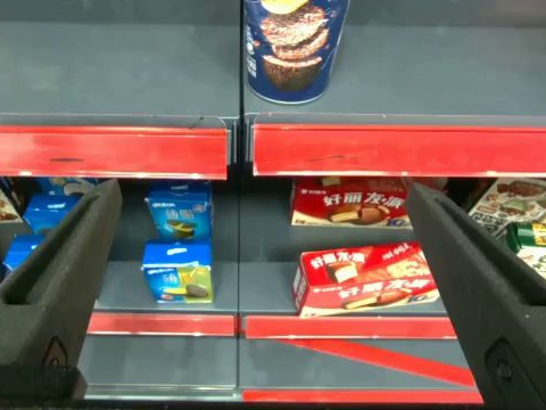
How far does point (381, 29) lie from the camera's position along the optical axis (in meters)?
0.399

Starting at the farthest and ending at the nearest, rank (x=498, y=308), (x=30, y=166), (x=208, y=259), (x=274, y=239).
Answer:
(x=274, y=239), (x=208, y=259), (x=30, y=166), (x=498, y=308)

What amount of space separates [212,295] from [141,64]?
0.404 m

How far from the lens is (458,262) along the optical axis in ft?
0.330

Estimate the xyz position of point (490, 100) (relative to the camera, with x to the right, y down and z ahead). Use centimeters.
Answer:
(18.8, -9.1, 34.0)

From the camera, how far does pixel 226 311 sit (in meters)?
0.639

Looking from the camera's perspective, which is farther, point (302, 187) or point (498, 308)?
point (302, 187)

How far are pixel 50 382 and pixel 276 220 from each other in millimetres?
696

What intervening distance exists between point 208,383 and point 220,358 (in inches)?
3.06

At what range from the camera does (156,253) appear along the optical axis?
1.817 feet

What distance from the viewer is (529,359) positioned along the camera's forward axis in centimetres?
7.6

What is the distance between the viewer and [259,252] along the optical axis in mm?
711

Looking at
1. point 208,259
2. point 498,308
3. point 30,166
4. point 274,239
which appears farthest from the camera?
point 274,239

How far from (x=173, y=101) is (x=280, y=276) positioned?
44.7cm

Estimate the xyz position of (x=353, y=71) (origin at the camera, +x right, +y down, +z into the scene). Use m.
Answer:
(0.073, -0.124, 0.352)

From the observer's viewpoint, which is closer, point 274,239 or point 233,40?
point 233,40

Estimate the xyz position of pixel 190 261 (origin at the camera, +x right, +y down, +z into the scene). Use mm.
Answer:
(-125, 84, 551)

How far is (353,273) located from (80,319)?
0.531 metres

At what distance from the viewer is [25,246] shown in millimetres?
497

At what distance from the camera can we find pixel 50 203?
57.2 centimetres

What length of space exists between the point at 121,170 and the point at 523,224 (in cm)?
59.7

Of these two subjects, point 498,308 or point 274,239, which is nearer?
point 498,308

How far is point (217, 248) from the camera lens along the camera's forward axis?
2.306ft
